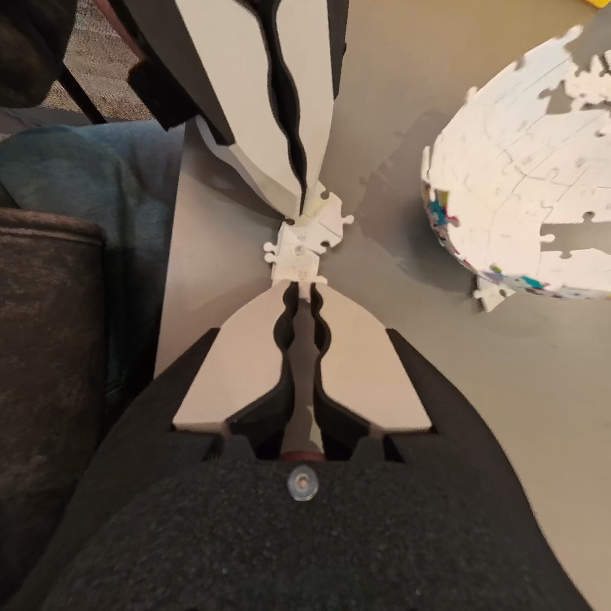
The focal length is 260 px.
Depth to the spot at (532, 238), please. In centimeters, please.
16.8 centimeters

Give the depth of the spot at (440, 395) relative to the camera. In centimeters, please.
7.1 centimeters

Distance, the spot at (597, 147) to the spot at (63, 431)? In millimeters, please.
377 millimeters

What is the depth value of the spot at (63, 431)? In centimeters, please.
17.3 centimeters

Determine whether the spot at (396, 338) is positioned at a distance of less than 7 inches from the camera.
yes

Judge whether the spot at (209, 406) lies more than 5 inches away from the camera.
no

